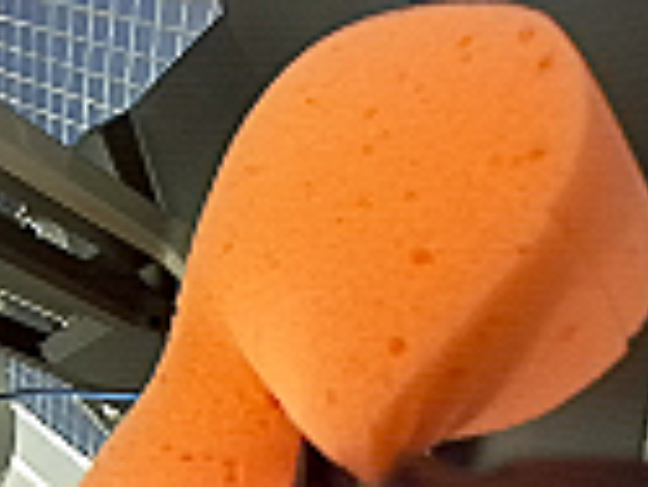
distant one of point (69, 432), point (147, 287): point (69, 432)
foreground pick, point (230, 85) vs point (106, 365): point (106, 365)
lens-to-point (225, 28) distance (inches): 17.0
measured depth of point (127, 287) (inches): 9.9
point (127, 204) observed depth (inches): 10.0
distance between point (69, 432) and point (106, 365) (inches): 38.8
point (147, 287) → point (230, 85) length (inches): 9.5
